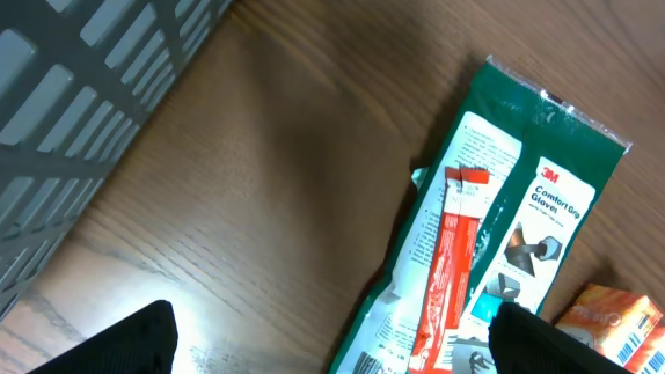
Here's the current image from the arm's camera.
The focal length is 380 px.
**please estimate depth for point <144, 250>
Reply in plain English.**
From the lens, point <144, 250> is about 10.1 in away.

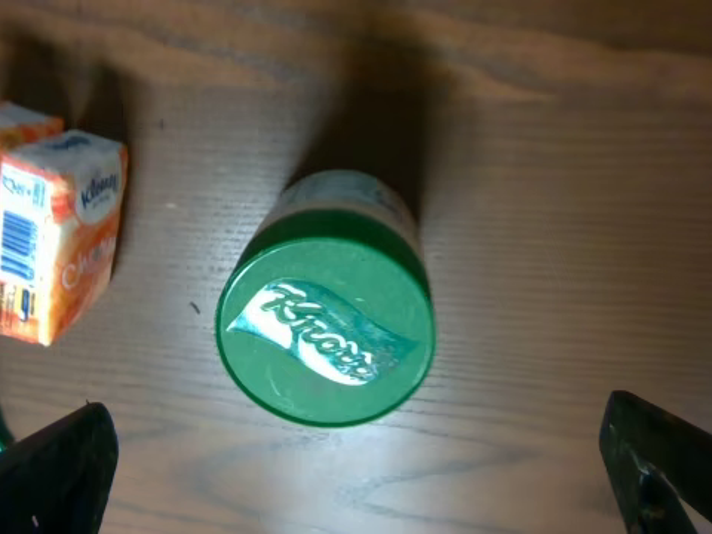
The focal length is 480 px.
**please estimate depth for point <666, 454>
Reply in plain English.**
From the lens, point <666, 454> is about 3.0 in away.

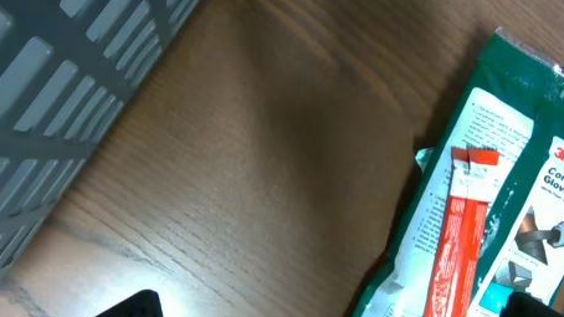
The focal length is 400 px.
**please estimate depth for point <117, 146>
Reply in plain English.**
From the lens, point <117, 146> is about 10.8 in away.

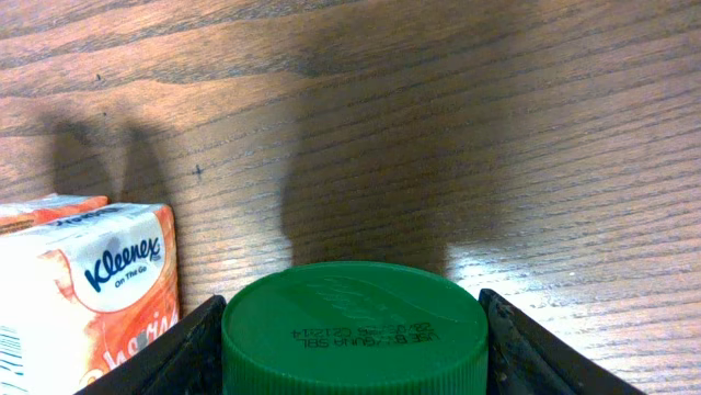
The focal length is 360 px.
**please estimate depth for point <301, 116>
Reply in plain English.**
From the lens, point <301, 116> is about 4.7 in away.

